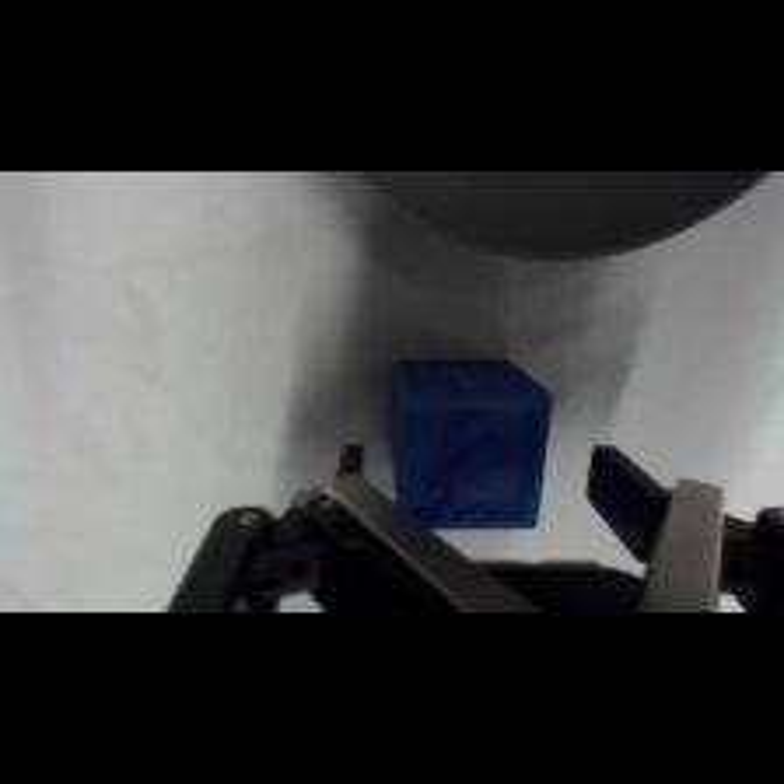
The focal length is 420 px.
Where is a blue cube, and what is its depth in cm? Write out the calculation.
Pixel: (470, 435)
Edges: (397, 444), (544, 444)
Size in pixels = 544 − 397 = 147 px
Actual size ≈ 5.5 cm
Depth = focal length × actual size / size in pixels = 420 × 5.5 / 147 = 15.7 cm
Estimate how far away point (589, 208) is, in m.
0.151
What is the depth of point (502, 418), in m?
0.156
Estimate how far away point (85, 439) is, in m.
0.204
